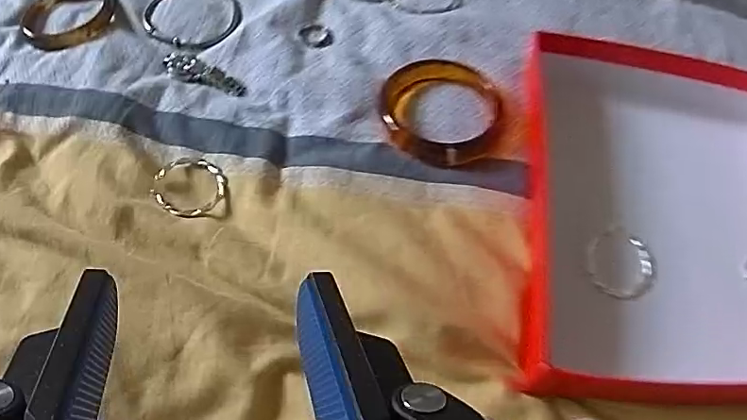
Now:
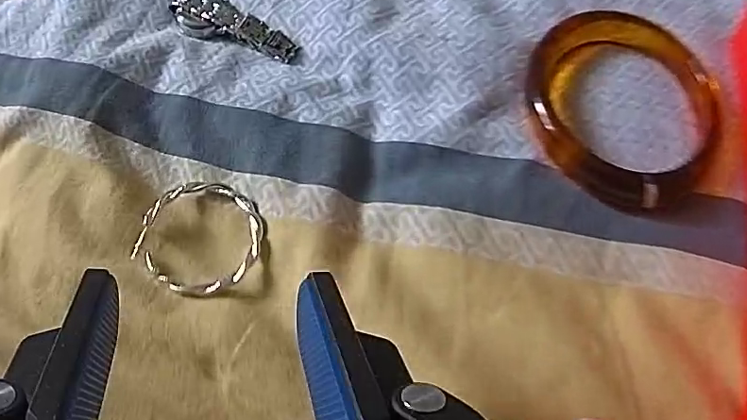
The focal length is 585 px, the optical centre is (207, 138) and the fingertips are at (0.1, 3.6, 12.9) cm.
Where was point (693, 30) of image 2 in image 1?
[497, 68]
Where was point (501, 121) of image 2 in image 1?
[364, 123]
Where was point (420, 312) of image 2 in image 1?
[315, 218]
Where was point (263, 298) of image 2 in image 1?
[226, 218]
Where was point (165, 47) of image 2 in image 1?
[162, 85]
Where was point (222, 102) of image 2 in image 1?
[199, 116]
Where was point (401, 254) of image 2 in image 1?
[304, 191]
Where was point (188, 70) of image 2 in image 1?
[177, 98]
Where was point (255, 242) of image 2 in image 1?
[220, 188]
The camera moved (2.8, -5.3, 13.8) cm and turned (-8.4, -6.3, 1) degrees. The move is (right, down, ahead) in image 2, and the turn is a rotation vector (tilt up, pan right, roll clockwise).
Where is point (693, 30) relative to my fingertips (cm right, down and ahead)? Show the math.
In image 1: (497, 68)
Lens distortion: too large to triangulate
Depth ≈ 16.8 cm
Right of the camera ≈ 19.2 cm
Down from the camera ≈ -4.3 cm
Offset = (right, down, depth) - fingertips = (19.2, -4.3, 16.8) - (0.1, 3.6, 12.9) = (19.1, -7.9, 3.9) cm
Would the fingertips close on that exact spot? no
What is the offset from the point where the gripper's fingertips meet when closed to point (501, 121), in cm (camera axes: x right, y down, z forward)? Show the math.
In image 1: (364, 123)
Lens distortion: large, but it mostly cancels out here
With the camera's turn undone = (364, 123) rotated by (8.4, 6.3, -1) degrees = (437, 30)
Disparity in y = 30 - 121 = -91 px
Pixels from centre = 30 - 138 = -108 px
Depth = (focal length × move down - pixels from centre × move ahead) / disparity = (585 × (-5.3) - (-108) × 13.8) / (-91) = (-3100.5 - (-1490.4)) / (-91) = -1610.1 / (-91) = 17.7 cm
Right of the camera ≈ 9.8 cm
Down from the camera ≈ -0.6 cm
Offset = (right, down, depth) - fingertips = (9.8, -0.6, 17.7) - (0.1, 3.6, 12.9) = (9.7, -4.2, 4.8) cm
Would the fingertips close on that exact spot? no
